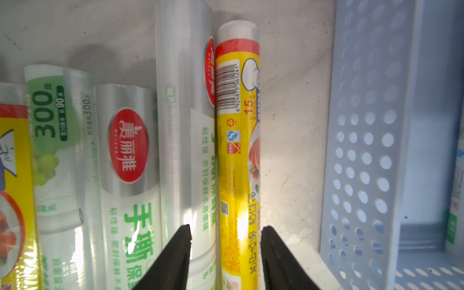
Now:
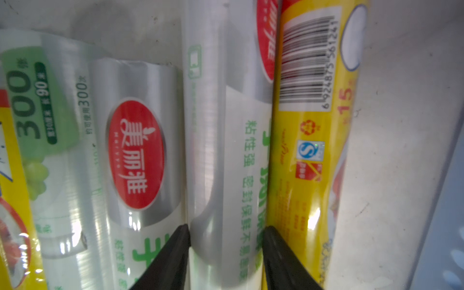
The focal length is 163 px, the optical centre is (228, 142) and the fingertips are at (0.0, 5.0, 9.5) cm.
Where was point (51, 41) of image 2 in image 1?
[68, 72]
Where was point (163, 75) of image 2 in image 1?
[145, 94]
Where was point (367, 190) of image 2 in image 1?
[286, 167]
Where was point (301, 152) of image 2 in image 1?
[228, 137]
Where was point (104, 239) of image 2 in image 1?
[97, 213]
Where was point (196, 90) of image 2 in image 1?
[171, 109]
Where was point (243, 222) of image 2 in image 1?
[203, 189]
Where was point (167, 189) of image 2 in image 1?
[148, 170]
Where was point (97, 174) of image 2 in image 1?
[93, 164]
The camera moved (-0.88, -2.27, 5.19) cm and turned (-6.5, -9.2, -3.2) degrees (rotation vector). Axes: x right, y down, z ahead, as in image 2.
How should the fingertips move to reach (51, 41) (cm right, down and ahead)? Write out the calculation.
In image 1: (68, 72)
Lens distortion: small
With the camera's turn undone = (68, 72) rotated by (6.5, 9.2, 3.2) degrees = (110, 52)
Shift in x = 110 - 51 = 59 px
Pixels from centre = 110 - 228 = -118 px
Depth = (focal length · move right - pixels from centre · move ahead) / shift = (163 · (-0.88) - (-118) · 5.19) / 59 = (-143.44 - (-612.42)) / 59 = 468.98 / 59 = 7.9 cm
Right of the camera ≈ -8.6 cm
Down from the camera ≈ -4.7 cm
Offset = (right, down, depth) - fingertips = (-8.6, -4.7, 7.9) - (0.0, 5.0, 9.5) = (-8.6, -9.7, -1.6) cm
If I closed now, would that point be between the fingertips? no
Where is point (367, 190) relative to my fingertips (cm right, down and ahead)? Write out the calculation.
In image 1: (286, 167)
Lens distortion: small
With the camera's turn undone = (286, 167) rotated by (6.5, 9.2, 3.2) degrees = (315, 154)
Shift in x = 315 - 367 = -52 px
Pixels from centre = 315 - 228 = 87 px
Depth = (focal length · move right - pixels from centre · move ahead) / shift = (163 · (-0.88) - 87 · 5.19) / (-52) = (-143.44 - 451.53) / (-52) = -594.97 / (-52) = 11.4 cm
Right of the camera ≈ 9.7 cm
Down from the camera ≈ 3.2 cm
Offset = (right, down, depth) - fingertips = (9.7, 3.2, 11.4) - (0.0, 5.0, 9.5) = (9.7, -1.8, 1.9) cm
If I closed now, would that point be between the fingertips? no
